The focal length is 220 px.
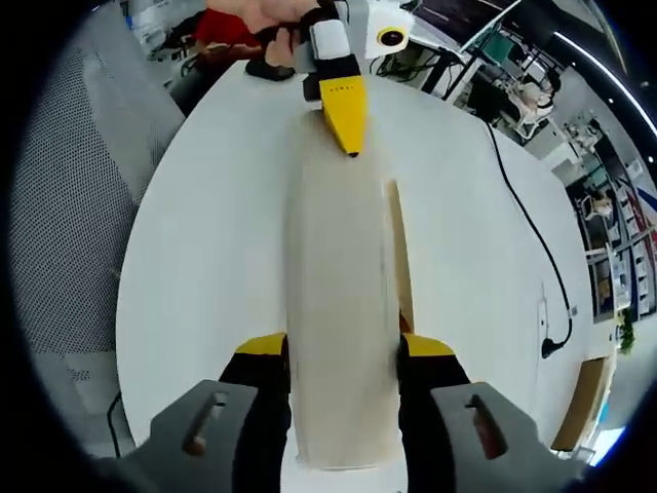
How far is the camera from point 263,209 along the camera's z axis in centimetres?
19.5

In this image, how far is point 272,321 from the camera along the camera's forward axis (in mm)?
161

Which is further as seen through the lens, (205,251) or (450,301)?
(450,301)

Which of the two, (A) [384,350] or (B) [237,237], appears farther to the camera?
(B) [237,237]

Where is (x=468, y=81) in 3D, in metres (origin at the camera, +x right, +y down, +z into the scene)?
(1.202, -1.471, 1.317)

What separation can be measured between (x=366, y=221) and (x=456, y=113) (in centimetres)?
46.1

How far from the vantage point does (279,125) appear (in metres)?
0.240

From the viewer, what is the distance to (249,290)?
0.166 meters

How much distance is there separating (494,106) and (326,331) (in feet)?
7.486

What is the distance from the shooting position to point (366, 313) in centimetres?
9.5

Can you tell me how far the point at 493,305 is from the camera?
8.38 inches

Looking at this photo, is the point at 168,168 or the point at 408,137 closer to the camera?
the point at 168,168

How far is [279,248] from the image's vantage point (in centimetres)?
18.5

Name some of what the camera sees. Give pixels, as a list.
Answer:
- black cable [527,217]
- case [398,258]
- grey mesh chair [72,204]

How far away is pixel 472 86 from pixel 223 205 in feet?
7.617

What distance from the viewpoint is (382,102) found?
1.017 ft

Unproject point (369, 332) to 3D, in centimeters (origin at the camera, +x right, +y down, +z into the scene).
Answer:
(1.4, 4.2, 9.3)

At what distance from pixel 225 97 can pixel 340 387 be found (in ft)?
1.237
